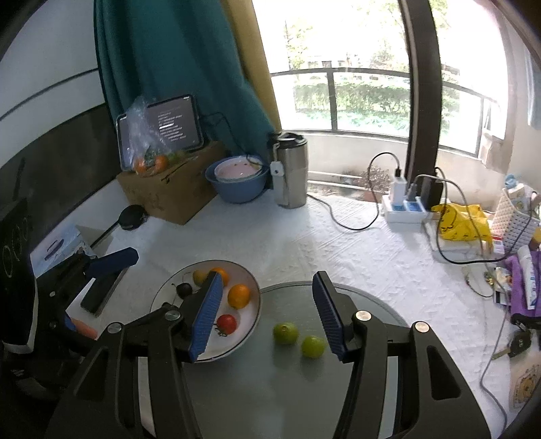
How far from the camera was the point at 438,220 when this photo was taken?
32.0cm

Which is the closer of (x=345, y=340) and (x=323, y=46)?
(x=345, y=340)

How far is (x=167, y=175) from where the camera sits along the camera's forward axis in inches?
16.08

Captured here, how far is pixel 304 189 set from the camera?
1.509 ft

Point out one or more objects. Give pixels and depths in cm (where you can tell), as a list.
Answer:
- blue bowl [237, 186]: 45.9 cm
- cardboard box [169, 196]: 42.7 cm
- white basket [514, 220]
- white plate [250, 328]: 22.7 cm
- phone [101, 290]: 31.9 cm
- grey-green plate [287, 388]: 18.3 cm

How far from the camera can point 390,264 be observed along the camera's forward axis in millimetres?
305

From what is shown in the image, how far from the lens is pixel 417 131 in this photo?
0.357 meters

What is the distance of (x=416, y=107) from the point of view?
0.329 m

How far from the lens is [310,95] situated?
1.505 metres

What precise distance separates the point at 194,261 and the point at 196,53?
54.2cm

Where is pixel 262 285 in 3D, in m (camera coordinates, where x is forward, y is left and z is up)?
(0.320, 0.008, -0.104)

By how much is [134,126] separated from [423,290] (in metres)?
0.702

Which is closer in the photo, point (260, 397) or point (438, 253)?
point (260, 397)

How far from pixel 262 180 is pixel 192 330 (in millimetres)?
441

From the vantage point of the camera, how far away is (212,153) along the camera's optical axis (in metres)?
0.527

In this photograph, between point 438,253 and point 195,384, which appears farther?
point 438,253

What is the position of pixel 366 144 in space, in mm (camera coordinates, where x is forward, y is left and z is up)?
(1570, -851, 657)

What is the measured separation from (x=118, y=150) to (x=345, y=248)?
0.672 metres
